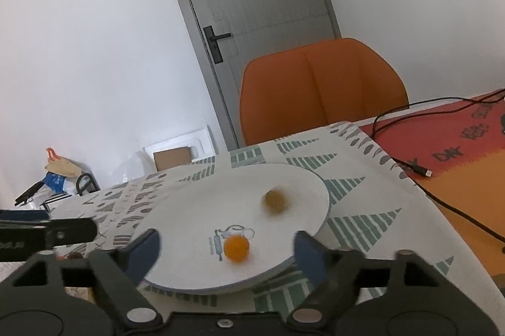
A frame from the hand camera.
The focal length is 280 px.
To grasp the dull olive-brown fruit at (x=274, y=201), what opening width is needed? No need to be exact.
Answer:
~3 cm
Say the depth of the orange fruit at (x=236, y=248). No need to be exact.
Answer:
~25 cm
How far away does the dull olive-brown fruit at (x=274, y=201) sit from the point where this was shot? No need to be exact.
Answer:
~30 cm
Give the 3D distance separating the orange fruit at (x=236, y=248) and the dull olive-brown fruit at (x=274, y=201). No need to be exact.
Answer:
~8 cm
